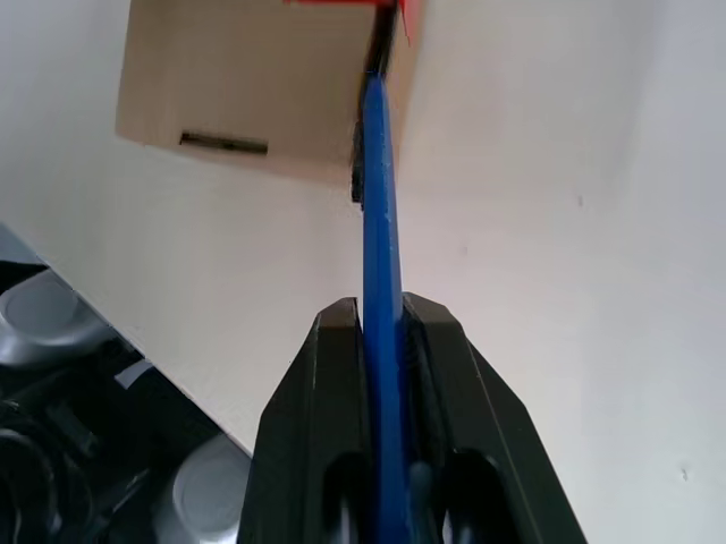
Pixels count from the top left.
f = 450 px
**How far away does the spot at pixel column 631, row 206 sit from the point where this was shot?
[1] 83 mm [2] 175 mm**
2

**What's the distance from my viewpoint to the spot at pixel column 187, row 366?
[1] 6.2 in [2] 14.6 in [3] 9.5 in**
3

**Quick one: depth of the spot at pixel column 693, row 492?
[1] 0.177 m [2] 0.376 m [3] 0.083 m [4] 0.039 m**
1

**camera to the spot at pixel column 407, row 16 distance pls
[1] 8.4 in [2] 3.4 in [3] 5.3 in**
3

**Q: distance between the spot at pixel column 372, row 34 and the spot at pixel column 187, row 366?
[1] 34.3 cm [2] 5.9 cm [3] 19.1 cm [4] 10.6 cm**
3

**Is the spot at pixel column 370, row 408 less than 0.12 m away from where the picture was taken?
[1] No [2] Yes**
2

